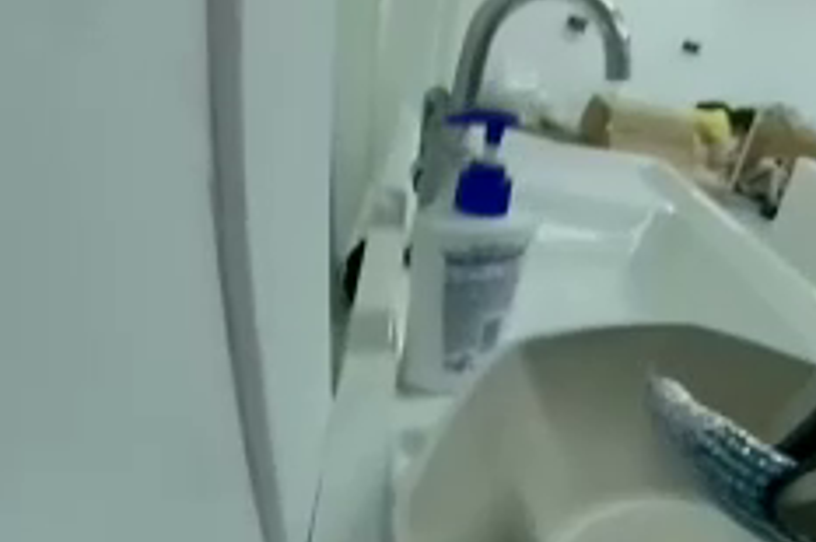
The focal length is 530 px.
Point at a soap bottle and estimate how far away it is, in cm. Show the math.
Position in the image: (464, 267)
Edge pixels: (416, 247), (524, 257)
Span in the image = √((524 − 416)² + (257 − 247)²) = 108 px
Physical span ≈ 6.1 cm
Distance from the camera = focal length × physical span / span in the image = 530 × 6.1 / 108 = 29.9 cm
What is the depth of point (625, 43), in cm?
40.7
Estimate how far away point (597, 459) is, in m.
0.299
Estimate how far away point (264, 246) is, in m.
0.113
